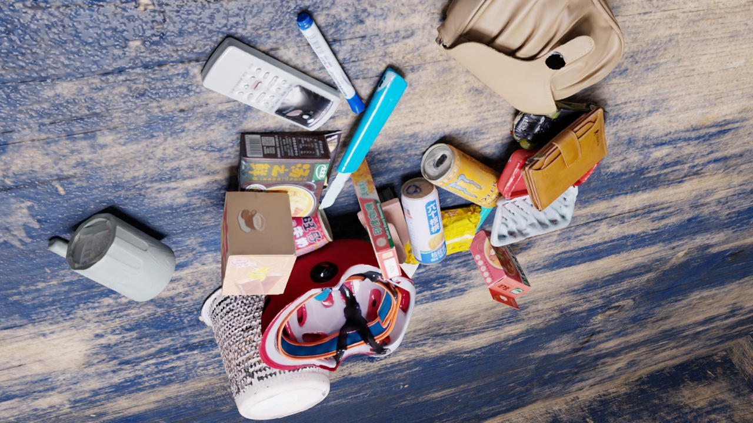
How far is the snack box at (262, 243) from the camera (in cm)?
66.0
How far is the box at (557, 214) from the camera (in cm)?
83.0
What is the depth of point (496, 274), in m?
0.980
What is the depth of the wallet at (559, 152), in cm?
74.0
